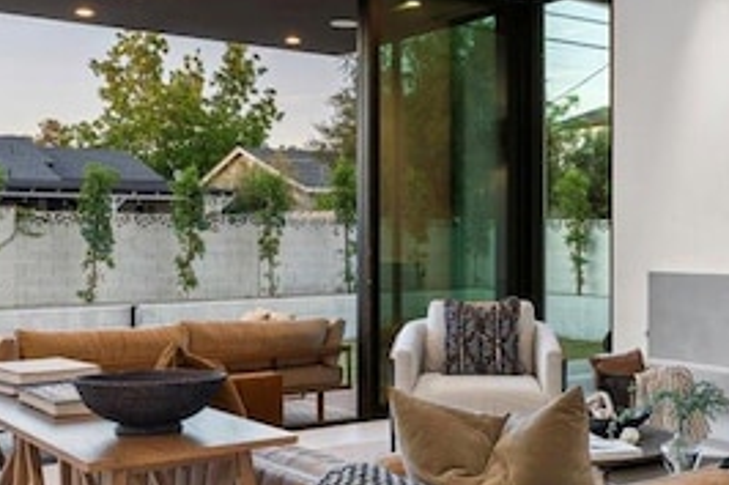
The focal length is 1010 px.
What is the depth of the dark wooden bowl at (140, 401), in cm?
214.9
